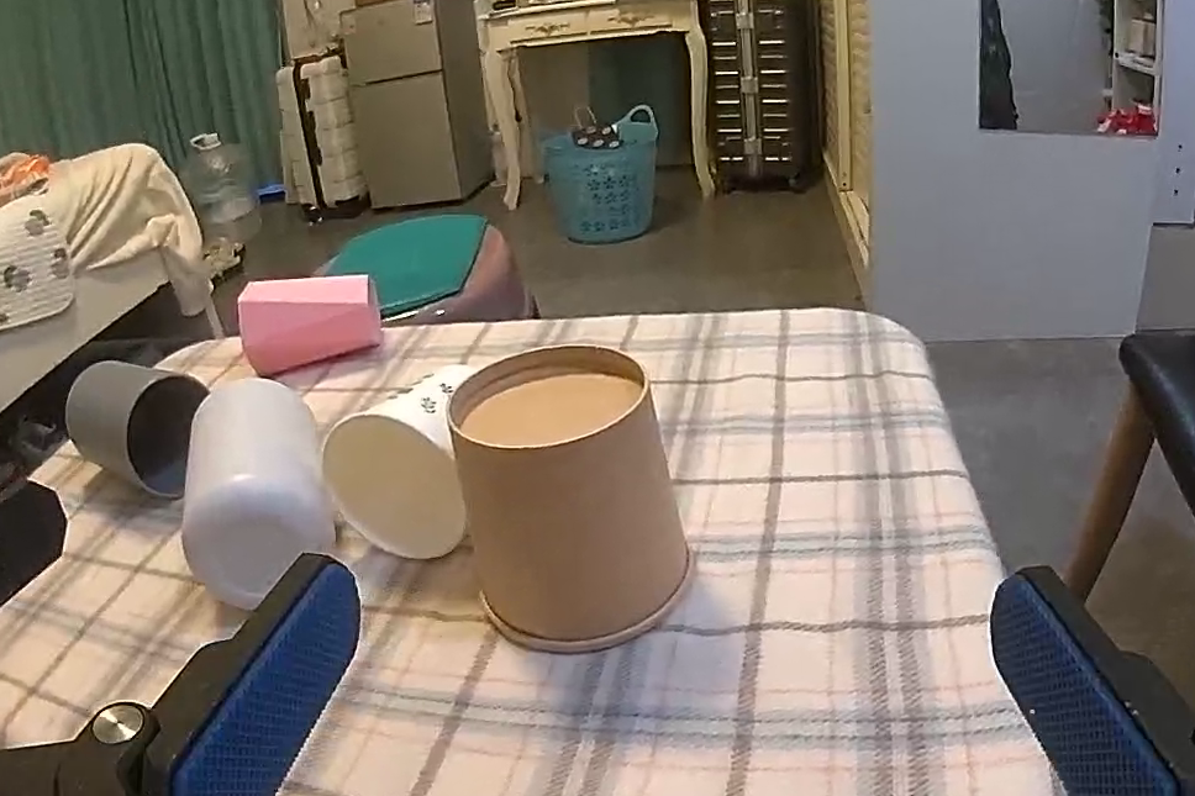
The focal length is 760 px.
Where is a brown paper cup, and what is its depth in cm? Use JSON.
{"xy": [558, 453], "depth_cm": 23.7}
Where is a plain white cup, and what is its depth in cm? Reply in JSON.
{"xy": [257, 504], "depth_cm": 26.6}
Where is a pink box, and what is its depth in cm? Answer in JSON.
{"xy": [291, 320], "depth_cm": 47.9}
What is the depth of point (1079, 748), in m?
0.07
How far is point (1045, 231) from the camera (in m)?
1.39
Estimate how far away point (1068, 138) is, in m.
1.30
